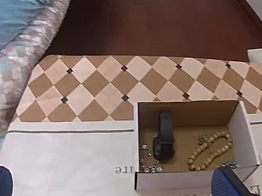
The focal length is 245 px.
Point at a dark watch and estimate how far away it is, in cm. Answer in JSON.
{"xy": [164, 139], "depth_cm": 36.0}
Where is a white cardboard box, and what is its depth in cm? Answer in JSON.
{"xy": [172, 181], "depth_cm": 32.3}
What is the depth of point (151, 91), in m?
0.489
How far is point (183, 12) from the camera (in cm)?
152.9
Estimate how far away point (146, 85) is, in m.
0.501
